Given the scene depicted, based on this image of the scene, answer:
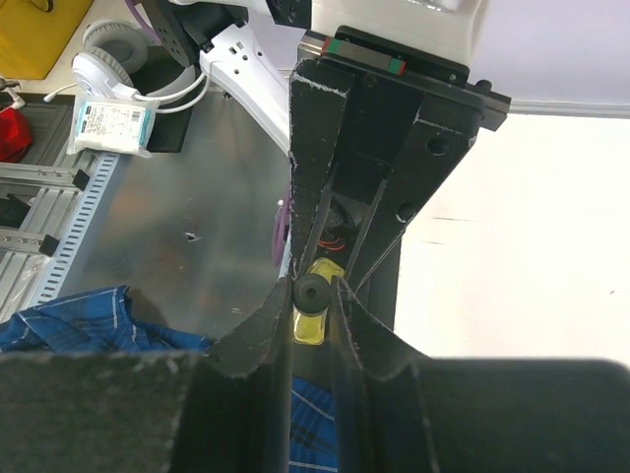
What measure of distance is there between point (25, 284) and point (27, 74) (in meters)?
1.847

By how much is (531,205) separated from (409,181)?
48.9cm

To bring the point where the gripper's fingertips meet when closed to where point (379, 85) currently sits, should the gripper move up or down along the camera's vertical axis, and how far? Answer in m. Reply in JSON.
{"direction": "up", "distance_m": 0.073}

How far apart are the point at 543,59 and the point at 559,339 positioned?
41.8 centimetres

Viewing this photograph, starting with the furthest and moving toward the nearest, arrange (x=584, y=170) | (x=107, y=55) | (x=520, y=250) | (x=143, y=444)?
(x=107, y=55)
(x=584, y=170)
(x=520, y=250)
(x=143, y=444)

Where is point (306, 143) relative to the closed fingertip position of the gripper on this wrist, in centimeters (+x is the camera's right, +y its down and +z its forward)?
(-0.2, -5.6, 0.2)

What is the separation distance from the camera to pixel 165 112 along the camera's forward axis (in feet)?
2.143

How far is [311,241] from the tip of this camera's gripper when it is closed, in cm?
3.3

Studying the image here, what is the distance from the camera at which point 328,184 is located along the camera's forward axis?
0.166 meters

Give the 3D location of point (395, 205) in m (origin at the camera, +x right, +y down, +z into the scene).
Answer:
(0.032, -0.015, 0.157)

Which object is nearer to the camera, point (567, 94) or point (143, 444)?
point (143, 444)

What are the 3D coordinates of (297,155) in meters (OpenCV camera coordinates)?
(-0.007, -0.035, 0.156)

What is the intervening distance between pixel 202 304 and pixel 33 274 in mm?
291

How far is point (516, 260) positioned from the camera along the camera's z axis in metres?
0.521

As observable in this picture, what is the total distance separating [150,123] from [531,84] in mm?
630

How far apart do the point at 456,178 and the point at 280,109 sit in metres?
0.307

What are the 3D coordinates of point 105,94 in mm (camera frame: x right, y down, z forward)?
(-349, -244, 631)

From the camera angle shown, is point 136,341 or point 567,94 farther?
point 567,94

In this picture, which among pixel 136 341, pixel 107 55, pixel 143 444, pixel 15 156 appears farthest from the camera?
pixel 15 156

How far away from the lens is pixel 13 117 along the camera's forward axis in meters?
1.777

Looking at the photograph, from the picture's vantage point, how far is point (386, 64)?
132 mm

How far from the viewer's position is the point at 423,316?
19.86 inches

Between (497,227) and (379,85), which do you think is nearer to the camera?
(379,85)

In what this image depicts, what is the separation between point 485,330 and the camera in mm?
488

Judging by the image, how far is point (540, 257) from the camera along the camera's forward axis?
20.41 inches

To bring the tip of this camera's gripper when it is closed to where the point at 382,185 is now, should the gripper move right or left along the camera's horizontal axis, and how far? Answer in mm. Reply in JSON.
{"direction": "right", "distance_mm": 28}

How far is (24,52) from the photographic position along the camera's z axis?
1.786 m
